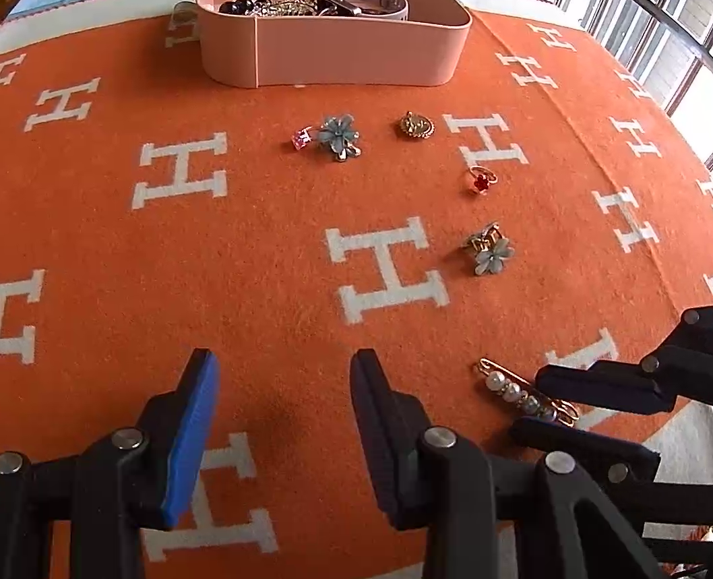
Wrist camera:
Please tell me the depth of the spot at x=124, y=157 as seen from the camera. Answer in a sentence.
It's roughly 18.2 cm from the lens.
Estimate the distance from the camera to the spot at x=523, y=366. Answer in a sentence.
I'd estimate 16.7 cm.
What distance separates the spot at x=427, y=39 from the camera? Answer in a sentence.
It's roughly 21.4 cm from the lens.
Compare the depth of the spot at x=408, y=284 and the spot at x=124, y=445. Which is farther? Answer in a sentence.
I think the spot at x=408, y=284.
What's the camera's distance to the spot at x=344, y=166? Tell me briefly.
Estimated at 20.1 cm.
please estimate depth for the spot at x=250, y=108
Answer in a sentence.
That's 21.1 cm.
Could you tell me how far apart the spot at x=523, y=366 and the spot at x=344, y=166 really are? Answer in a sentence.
I'd say 12.7 cm.
